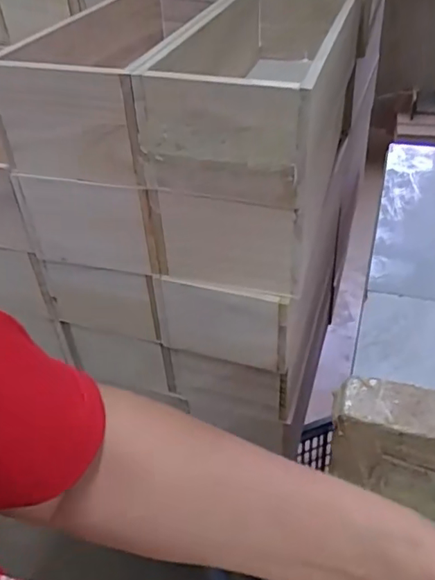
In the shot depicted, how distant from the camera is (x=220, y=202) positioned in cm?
39.6

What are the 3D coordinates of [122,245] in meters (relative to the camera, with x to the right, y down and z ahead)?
(-0.083, -0.039, 0.456)

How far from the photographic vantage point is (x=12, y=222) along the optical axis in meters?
0.485

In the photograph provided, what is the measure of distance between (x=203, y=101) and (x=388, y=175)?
578 mm

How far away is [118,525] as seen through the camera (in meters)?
0.299

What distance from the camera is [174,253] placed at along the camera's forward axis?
1.464 feet

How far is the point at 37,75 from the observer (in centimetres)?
37.5

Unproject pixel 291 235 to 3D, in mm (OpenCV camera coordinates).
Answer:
(58, -43, 407)

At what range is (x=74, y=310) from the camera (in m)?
0.549

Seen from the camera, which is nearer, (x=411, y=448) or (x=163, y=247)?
(x=411, y=448)

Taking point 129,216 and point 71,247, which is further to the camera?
point 71,247

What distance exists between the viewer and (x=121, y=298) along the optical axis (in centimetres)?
51.3

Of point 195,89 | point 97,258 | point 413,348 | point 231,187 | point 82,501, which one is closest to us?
point 82,501

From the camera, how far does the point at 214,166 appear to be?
0.376 metres

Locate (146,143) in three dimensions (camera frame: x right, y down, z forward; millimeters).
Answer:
(-52, -108, 381)

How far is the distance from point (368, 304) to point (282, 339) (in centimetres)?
19.2

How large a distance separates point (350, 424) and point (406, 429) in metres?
0.038

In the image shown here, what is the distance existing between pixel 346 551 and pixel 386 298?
0.394 metres

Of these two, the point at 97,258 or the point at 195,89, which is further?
the point at 97,258

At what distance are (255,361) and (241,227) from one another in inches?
5.87

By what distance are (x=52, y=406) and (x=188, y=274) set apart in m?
0.227

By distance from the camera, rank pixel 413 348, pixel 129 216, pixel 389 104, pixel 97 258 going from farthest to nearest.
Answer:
pixel 389 104 > pixel 413 348 > pixel 97 258 > pixel 129 216

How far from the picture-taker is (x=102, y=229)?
0.449 metres
